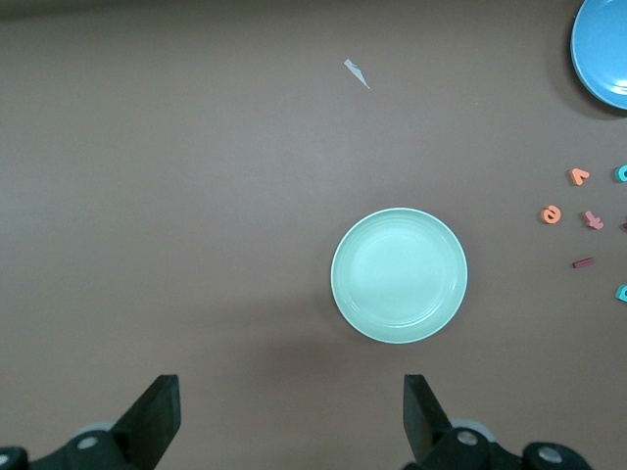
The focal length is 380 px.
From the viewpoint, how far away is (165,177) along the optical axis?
1.845ft

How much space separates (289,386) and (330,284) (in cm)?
17.0

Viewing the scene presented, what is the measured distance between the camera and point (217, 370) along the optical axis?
579 millimetres

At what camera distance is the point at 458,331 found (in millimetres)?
574

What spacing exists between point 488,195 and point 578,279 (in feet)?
0.621

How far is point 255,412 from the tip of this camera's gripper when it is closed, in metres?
0.474

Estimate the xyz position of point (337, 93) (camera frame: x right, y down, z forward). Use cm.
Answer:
(3.1, -21.3, 55.4)

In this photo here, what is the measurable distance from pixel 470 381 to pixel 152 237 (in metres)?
0.531

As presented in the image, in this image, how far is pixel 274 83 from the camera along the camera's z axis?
0.553 metres

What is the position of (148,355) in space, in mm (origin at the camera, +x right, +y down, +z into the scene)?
(-258, 179, 579)

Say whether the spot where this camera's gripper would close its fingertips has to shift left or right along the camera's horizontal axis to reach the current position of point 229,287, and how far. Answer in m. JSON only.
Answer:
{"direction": "left", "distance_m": 0.120}

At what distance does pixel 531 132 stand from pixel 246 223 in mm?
443

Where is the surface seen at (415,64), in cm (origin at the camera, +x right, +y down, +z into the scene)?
(14.5, -25.6, 55.1)

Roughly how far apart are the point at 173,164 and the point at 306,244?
0.229 m

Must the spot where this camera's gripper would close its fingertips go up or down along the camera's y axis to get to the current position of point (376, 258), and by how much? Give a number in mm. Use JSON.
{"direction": "up", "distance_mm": 33}

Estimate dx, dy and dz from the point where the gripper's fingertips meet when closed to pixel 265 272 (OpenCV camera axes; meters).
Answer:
(-0.067, -0.012, 0.406)

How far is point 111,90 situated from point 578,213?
718mm

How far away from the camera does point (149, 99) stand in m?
0.555

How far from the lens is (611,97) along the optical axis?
1.771 feet

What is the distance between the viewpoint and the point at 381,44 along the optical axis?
0.549 meters

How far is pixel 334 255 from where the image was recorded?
568mm

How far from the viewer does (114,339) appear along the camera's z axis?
0.577 meters
